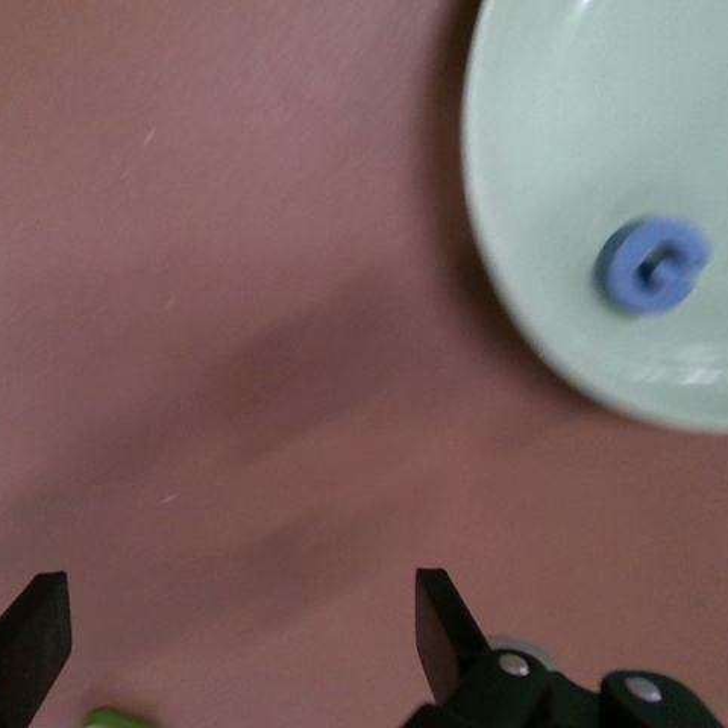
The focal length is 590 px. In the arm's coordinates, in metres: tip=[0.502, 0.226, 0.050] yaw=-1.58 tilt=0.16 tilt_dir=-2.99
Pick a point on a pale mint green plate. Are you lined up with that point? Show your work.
Pale mint green plate: pixel (616, 109)
Going straight down, the gripper lands at: (246, 488)
Offset right in the image ≈ 0.120 m
Offset up in the image ≈ 0.129 m
Image right, in the arm's axes = (cos(yaw), sin(yaw)) = (cos(-1.58), sin(-1.58)) = (-0.009, -1.000)
Image up, in the arm's axes = (-sin(yaw), cos(yaw)) = (1.000, -0.009)
Move = offset right · image right + offset up · image up = 0.120 · (-0.009, -1.000) + 0.129 · (1.000, -0.009) = (0.128, -0.121) m
New position = tip + move = (0.502, 0.226) + (0.128, -0.121) = (0.630, 0.105) m
Distance to move = √(0.128² + (-0.121)²) = 0.176 m
Lined up (within 0.02 m)? 0.176 ≥ 0.02, so no
